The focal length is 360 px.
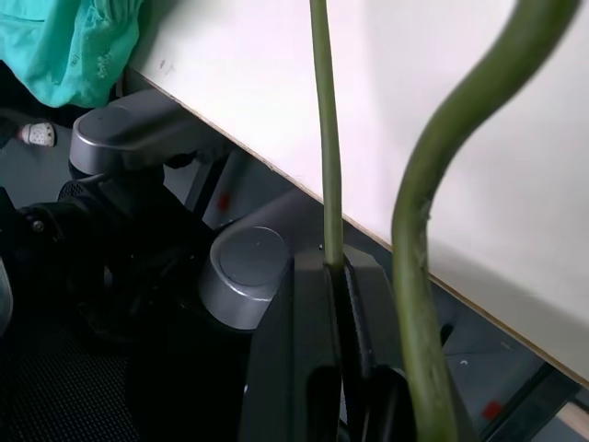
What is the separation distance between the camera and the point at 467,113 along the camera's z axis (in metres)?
0.052

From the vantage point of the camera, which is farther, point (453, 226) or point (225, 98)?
point (225, 98)

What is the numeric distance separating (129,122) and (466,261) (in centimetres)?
35.4

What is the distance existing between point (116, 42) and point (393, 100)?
136 millimetres

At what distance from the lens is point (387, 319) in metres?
0.066

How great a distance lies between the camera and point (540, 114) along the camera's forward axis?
0.101 m

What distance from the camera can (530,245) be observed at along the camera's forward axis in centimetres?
10.6

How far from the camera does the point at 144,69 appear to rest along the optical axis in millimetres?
184

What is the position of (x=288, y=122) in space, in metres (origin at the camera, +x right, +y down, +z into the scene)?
(-0.001, -0.039, 0.144)

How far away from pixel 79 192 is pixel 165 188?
75 mm

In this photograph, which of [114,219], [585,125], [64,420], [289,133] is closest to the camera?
[585,125]

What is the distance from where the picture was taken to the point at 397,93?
12.0cm

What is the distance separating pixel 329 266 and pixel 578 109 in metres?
0.082

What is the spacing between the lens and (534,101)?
0.101 metres

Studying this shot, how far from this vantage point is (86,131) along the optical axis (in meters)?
0.349

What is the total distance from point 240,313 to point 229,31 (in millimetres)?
194

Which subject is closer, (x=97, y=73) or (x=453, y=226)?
(x=453, y=226)

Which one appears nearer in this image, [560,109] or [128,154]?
[560,109]

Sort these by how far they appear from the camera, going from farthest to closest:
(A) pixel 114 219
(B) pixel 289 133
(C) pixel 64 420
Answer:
(A) pixel 114 219
(C) pixel 64 420
(B) pixel 289 133

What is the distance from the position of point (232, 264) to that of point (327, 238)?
209 millimetres

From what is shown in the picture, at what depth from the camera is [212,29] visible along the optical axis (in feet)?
0.527

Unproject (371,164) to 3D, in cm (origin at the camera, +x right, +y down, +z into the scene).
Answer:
(2.9, -2.0, 12.7)

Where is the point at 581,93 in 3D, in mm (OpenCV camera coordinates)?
(78, -34, 96)
